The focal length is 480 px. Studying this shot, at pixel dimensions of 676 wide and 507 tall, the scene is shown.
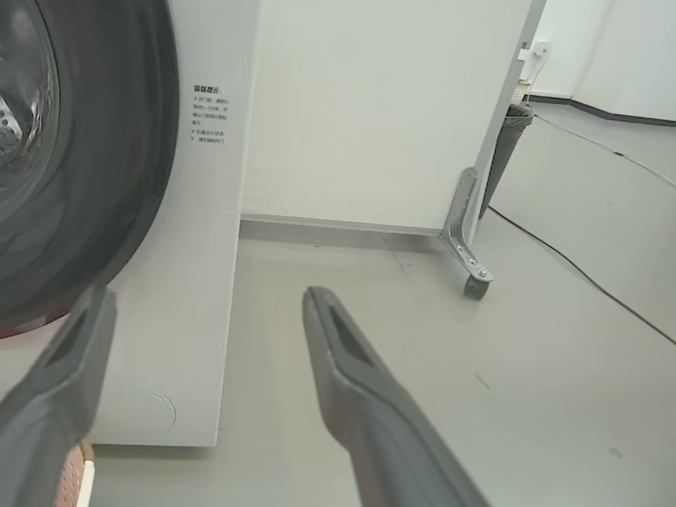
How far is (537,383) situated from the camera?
3.043 ft

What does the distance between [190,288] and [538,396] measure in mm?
672

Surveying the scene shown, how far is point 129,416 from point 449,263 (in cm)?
94.8

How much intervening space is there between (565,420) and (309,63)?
77.9 cm

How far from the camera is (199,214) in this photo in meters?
0.45

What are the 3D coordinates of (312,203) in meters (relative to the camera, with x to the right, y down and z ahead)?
(-0.060, -0.115, 1.117)

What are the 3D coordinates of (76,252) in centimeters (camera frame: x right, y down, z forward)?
(-23.7, -0.3, 40.0)

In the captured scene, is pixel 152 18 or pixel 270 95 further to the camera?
pixel 270 95

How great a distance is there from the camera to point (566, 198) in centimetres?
198.0

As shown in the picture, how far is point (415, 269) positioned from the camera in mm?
1252

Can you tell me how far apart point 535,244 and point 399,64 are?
75.2cm

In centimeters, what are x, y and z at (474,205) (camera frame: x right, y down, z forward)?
(31.2, -10.9, 124.0)

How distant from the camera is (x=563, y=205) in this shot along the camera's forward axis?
1884 millimetres

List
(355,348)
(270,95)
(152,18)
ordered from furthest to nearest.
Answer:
1. (270,95)
2. (152,18)
3. (355,348)

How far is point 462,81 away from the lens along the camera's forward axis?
107.7 centimetres

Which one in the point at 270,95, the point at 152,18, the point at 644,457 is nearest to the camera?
the point at 152,18

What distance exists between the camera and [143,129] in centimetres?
37.2

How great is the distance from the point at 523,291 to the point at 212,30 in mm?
1050

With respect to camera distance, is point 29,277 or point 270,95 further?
point 270,95

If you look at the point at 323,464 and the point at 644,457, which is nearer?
the point at 323,464

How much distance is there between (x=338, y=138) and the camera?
41.78 inches

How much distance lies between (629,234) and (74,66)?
70.23 inches

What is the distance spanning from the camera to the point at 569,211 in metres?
1.86
